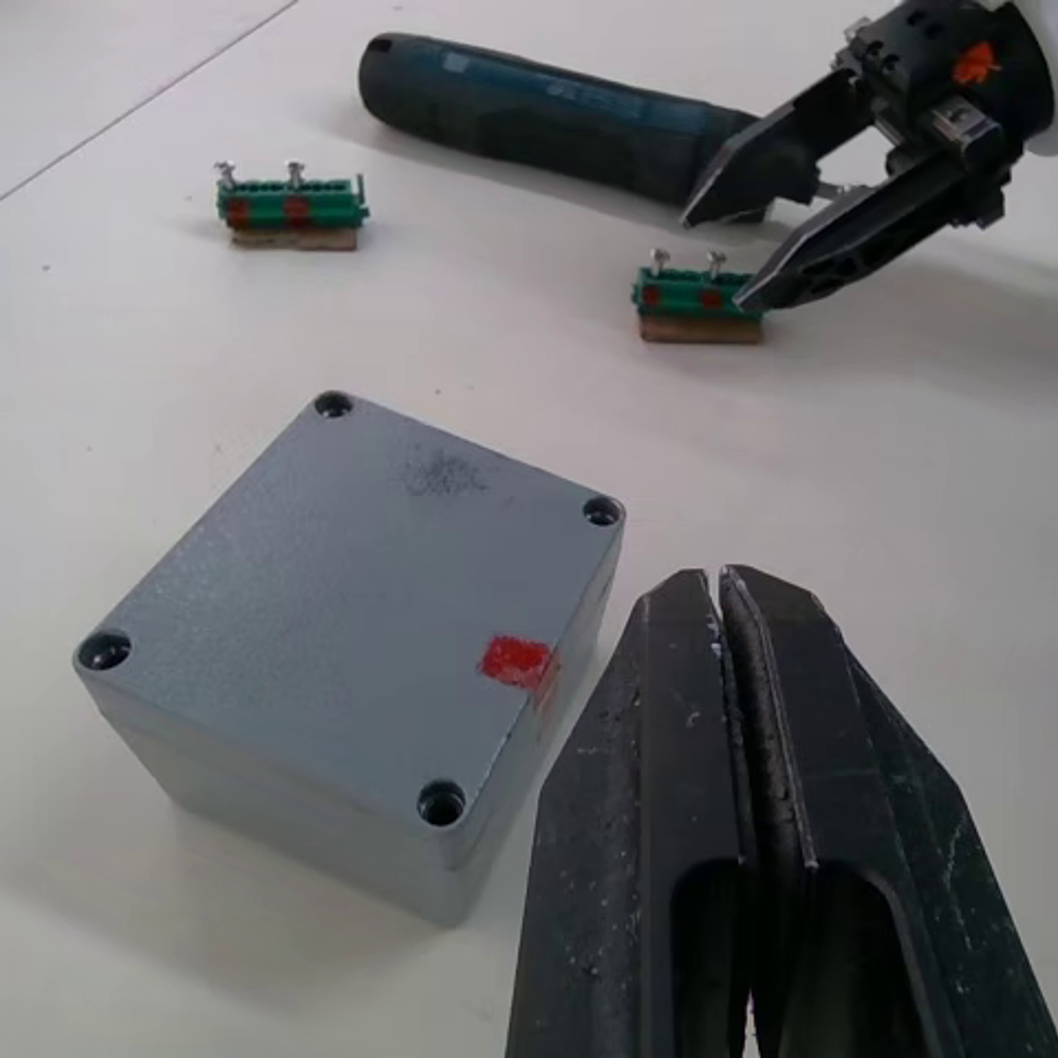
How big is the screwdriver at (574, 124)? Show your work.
Physical size ≈ 14.2 cm
Edge pixels: (361, 71), (711, 159)
Size in the image = √((711 − 361)² + (159 − 71)²) = 361 px
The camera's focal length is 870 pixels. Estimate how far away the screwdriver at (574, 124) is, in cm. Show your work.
Depth = focal length × physical size ÷ size in the image = 870 × 14.2 ÷ 361 = 34.2 cm
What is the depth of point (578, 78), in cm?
32.9
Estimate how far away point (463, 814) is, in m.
0.14
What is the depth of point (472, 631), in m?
0.16
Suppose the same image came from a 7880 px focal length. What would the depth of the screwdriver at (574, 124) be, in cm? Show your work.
Depth = focal length × physical size ÷ size in the image = 7880 × 14.2 ÷ 361 = 310.0 cm
